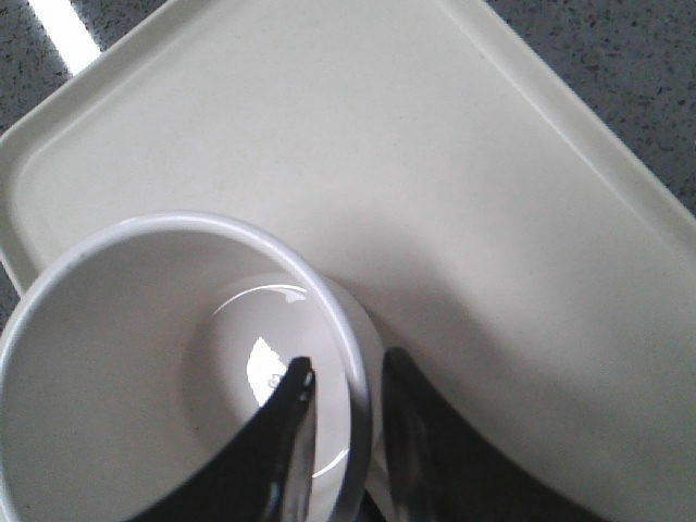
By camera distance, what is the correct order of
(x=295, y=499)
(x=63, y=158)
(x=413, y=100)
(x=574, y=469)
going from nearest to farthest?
(x=295, y=499) < (x=574, y=469) < (x=413, y=100) < (x=63, y=158)

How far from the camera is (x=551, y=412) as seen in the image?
0.189m

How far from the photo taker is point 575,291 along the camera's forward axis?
0.639 feet

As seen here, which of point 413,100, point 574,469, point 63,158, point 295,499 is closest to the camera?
point 295,499

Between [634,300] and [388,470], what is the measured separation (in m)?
0.128

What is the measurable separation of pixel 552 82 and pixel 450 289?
85 millimetres

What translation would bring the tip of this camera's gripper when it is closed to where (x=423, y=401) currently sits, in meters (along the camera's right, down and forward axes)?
(0.010, -0.006, -0.027)

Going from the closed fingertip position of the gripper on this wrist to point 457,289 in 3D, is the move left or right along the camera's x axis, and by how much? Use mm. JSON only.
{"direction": "right", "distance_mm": 40}

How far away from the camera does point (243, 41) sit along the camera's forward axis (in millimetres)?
236

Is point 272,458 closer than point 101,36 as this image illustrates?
Yes

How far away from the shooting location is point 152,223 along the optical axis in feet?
0.422

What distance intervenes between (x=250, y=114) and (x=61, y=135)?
0.290ft

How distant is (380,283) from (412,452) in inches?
5.14

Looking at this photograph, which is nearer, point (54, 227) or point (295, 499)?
point (295, 499)

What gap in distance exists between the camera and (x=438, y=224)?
208mm

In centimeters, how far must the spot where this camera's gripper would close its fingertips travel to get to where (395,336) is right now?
8.8

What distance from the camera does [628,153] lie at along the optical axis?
7.47 inches

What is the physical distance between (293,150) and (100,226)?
90mm

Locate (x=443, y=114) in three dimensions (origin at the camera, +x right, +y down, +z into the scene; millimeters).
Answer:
(39, -53, 214)

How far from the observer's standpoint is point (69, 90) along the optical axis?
9.24 inches

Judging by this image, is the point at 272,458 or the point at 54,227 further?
the point at 54,227

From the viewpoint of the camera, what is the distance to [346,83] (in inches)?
8.83

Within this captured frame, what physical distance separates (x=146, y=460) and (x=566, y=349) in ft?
0.472

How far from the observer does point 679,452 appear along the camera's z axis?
0.180 metres

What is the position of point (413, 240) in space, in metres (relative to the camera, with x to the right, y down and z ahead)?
(0.027, -0.003, 0.208)

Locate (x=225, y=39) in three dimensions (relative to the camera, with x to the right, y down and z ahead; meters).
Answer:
(-0.053, -0.092, 0.238)

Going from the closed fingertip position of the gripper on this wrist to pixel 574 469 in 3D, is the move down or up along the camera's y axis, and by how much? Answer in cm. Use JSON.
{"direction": "down", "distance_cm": 4.4}
